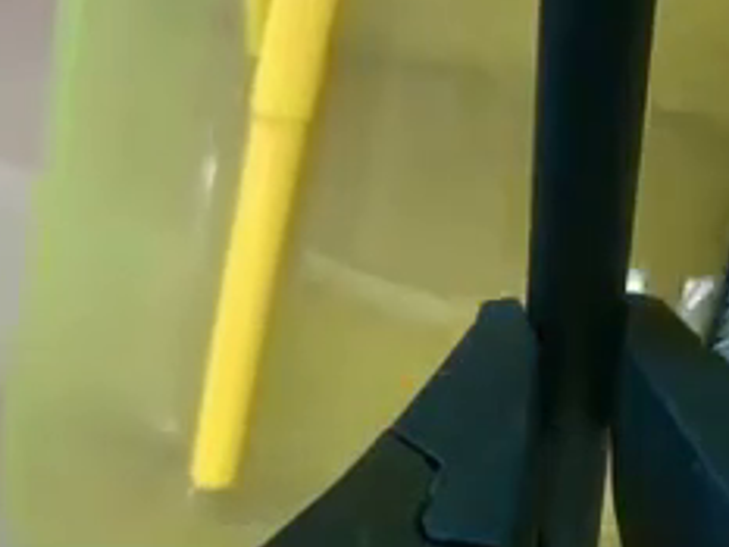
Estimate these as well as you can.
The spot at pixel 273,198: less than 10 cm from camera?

Nope

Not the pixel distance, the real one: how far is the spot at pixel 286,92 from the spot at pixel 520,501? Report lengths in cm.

Approximately 12.9 cm

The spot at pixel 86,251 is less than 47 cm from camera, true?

Yep

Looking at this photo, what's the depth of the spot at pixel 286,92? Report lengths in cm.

Approximately 18.4 cm

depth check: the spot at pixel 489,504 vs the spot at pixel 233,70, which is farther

The spot at pixel 233,70

